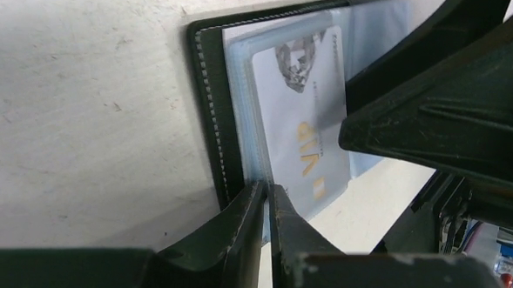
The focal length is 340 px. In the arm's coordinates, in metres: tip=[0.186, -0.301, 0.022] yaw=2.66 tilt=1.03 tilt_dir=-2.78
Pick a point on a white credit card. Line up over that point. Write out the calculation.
White credit card: pixel (299, 75)
Going straight down, the gripper lands at: (265, 190)
Gap right in the picture ≈ 0.017 m
Gap up in the picture ≈ 0.050 m
Picture right, in the arm's axes = (cos(yaw), sin(yaw)) = (cos(2.66), sin(2.66)) = (-0.886, 0.463)
Picture up, in the arm's axes = (-sin(yaw), cos(yaw)) = (-0.463, -0.886)
Move = gap right * picture right + gap up * picture up = 0.017 * (-0.886, 0.463) + 0.050 * (-0.463, -0.886) = (-0.038, -0.036) m
Target = tip + move = (0.186, -0.301) + (-0.038, -0.036) = (0.148, -0.337) m
Length of the move = sqrt((-0.038)^2 + (-0.036)^2) = 0.052 m
Lined up before the move (within 0.02 m)? 0.052 >= 0.02, so no
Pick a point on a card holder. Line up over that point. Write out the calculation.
Card holder: pixel (205, 46)
Going straight down, the gripper lands at: (265, 190)
Gap right in the picture ≈ -0.026 m
Gap up in the picture ≈ 0.059 m
Picture right, in the arm's axes = (cos(yaw), sin(yaw)) = (cos(2.66), sin(2.66)) = (-0.886, 0.463)
Picture up, in the arm's axes = (-sin(yaw), cos(yaw)) = (-0.463, -0.886)
Move = gap right * picture right + gap up * picture up = -0.026 * (-0.886, 0.463) + 0.059 * (-0.463, -0.886) = (-0.004, -0.064) m
Target = tip + move = (0.186, -0.301) + (-0.004, -0.064) = (0.182, -0.365) m
Length of the move = sqrt((-0.004)^2 + (-0.064)^2) = 0.064 m
Lined up before the move (within 0.02 m)? 0.064 >= 0.02, so no
